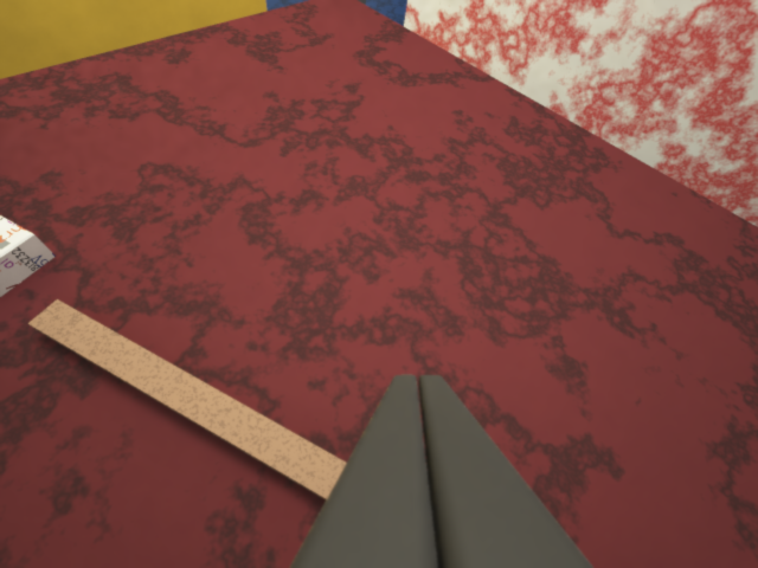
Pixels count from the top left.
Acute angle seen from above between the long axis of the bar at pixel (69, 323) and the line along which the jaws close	25°
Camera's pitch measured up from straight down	34°
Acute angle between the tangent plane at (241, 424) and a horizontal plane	0°
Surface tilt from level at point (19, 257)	90°
